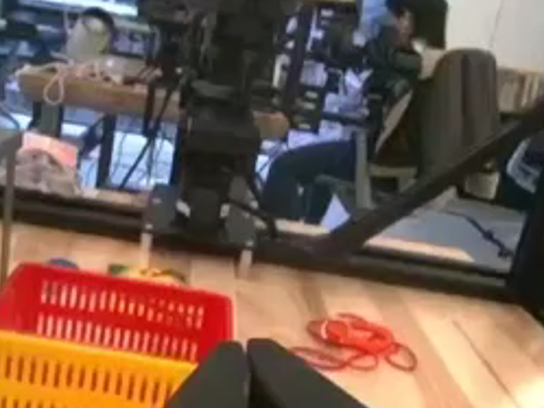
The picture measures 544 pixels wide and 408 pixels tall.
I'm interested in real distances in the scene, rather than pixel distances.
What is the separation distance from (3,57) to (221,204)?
352.6 cm

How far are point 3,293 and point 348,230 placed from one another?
1.389ft

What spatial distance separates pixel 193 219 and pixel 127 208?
9.3cm

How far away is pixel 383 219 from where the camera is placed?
767 mm

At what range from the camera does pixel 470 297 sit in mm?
789

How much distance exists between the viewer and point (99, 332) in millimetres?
492

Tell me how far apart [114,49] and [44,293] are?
190.7cm

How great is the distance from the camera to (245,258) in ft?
2.398

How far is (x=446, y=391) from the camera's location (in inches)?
21.87

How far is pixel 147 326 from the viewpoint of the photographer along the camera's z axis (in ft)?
1.625

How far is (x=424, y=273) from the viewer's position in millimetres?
790

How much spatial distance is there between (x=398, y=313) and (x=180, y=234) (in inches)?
9.17

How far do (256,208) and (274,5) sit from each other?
0.256 metres

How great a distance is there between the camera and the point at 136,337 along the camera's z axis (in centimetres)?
49.5

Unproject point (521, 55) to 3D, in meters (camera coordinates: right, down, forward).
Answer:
(1.354, -0.811, 4.145)

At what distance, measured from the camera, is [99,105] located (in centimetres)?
193.9

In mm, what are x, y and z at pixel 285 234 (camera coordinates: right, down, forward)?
(12, 35, 789)

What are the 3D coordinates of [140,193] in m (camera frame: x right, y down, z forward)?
(-0.170, -0.014, 0.902)
